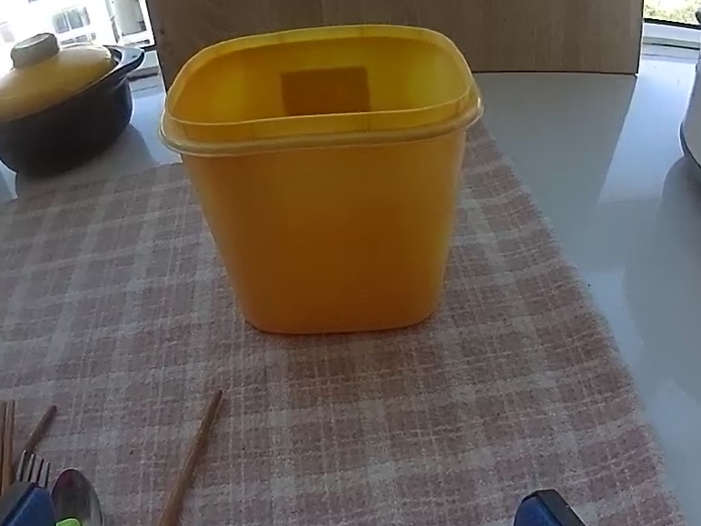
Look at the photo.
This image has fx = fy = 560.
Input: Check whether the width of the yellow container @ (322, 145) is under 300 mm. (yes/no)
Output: Yes.
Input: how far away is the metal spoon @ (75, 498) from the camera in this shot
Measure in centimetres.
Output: 25.8
